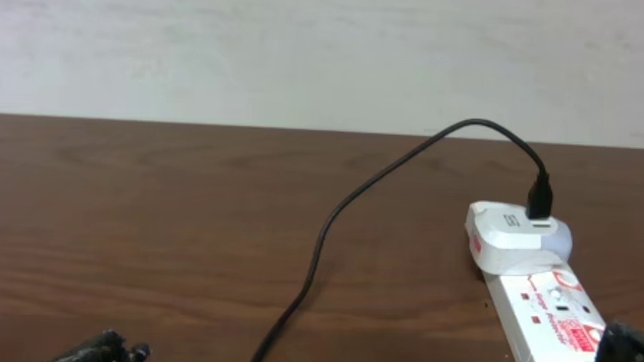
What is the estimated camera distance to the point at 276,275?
1.218 ft

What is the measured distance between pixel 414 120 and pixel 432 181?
0.134 metres

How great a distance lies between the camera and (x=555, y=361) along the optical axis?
10.46 inches

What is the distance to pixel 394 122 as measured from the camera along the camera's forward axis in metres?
0.621

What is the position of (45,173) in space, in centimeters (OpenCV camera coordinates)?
(-29.8, -0.7, 51.8)

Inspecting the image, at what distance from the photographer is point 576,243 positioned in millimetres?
410

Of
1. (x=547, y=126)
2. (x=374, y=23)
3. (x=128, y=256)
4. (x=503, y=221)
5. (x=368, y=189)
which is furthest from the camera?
(x=547, y=126)

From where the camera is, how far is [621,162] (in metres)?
0.562

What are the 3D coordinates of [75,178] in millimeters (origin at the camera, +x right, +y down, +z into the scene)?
(-262, -2, 509)

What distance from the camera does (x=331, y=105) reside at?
616mm

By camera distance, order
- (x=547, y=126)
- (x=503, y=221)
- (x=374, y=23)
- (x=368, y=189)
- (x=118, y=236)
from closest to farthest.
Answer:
(x=503, y=221) < (x=118, y=236) < (x=368, y=189) < (x=374, y=23) < (x=547, y=126)

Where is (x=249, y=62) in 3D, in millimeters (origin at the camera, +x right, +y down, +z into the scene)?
(-90, -149, 599)

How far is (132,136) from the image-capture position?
605 millimetres

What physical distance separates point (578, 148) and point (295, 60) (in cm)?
38.7

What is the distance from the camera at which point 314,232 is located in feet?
1.390

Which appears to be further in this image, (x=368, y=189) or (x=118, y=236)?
(x=368, y=189)

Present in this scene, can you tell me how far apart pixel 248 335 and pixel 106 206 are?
0.228m

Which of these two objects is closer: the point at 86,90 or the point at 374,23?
the point at 374,23

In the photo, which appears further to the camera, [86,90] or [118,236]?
[86,90]

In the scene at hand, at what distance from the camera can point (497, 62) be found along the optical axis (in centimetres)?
57.1

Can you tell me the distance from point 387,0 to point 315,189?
0.795 feet

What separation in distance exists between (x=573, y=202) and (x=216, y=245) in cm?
36.4

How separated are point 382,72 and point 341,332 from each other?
36.9 centimetres
